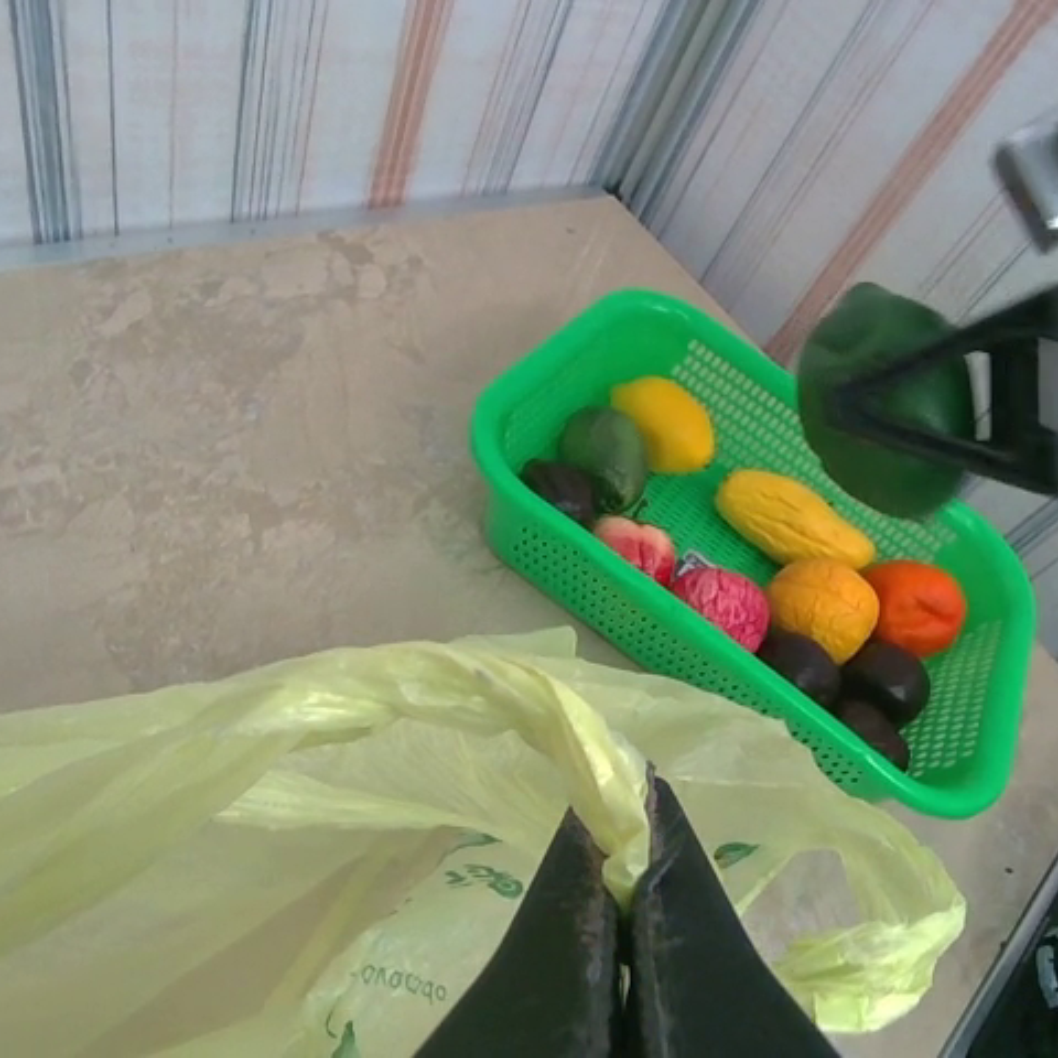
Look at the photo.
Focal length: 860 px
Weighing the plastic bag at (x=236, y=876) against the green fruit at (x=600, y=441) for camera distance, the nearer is the plastic bag.
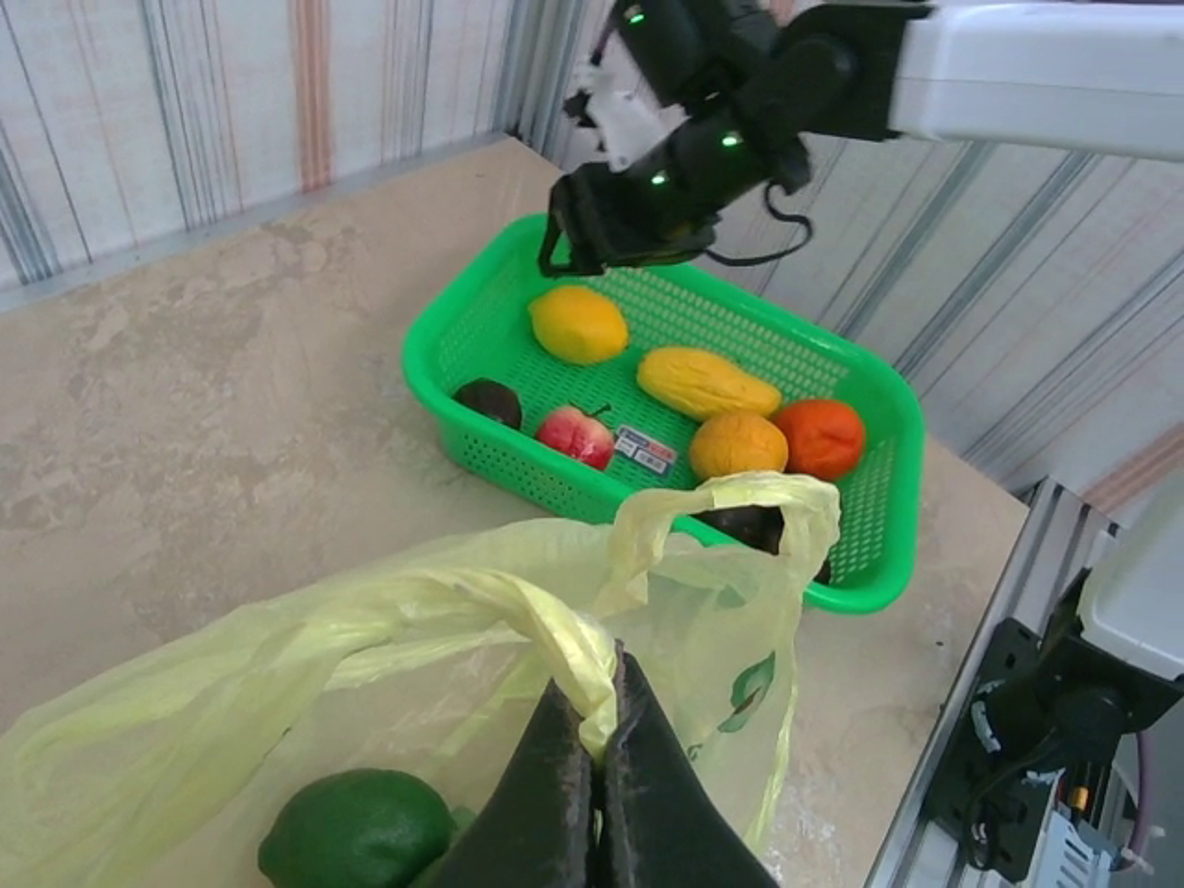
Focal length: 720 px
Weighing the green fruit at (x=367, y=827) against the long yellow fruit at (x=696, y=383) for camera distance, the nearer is the green fruit.
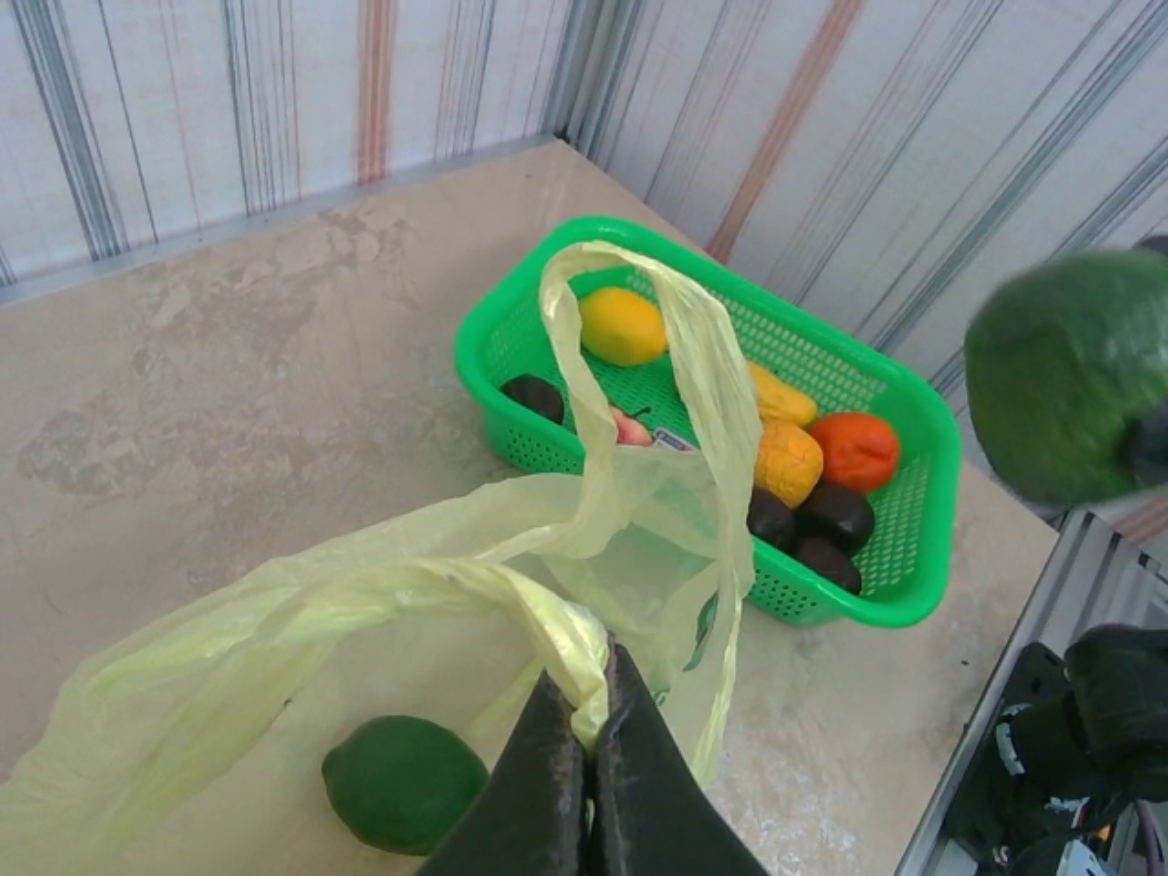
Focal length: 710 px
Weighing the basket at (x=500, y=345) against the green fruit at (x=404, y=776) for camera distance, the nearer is the green fruit.
